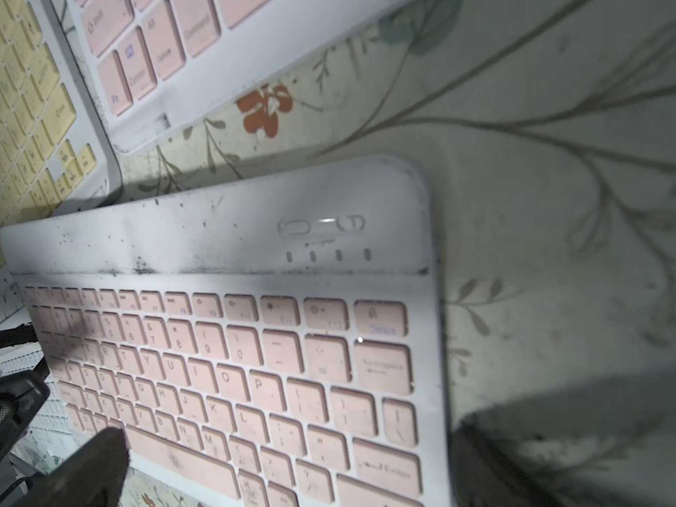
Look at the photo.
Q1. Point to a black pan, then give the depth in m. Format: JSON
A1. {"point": null, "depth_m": null}

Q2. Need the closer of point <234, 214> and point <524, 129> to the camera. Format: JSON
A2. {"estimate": "point <524, 129>"}

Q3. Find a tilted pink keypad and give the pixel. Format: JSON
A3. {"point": [240, 379]}

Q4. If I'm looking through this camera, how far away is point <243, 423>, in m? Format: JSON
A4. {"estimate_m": 0.122}

